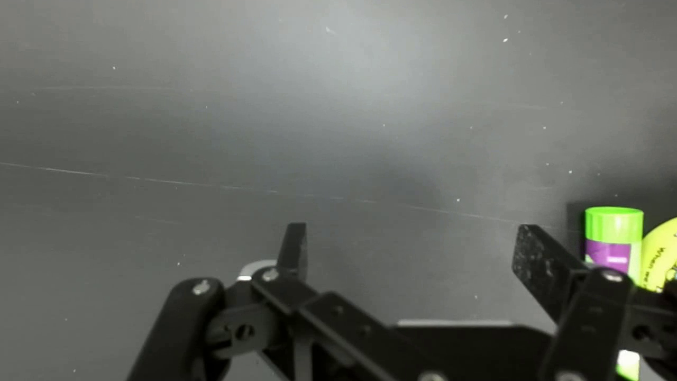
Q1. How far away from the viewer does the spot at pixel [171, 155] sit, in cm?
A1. Approximately 24.9 centimeters

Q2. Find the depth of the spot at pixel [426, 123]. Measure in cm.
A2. Approximately 23.2 centimeters

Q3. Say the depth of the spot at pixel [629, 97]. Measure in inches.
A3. Approximately 8.7 inches

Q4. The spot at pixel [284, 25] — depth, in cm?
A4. Approximately 23.4 centimeters

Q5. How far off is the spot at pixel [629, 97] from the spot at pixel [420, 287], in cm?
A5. Approximately 16.2 centimeters

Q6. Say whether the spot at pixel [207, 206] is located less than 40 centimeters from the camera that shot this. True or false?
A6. True

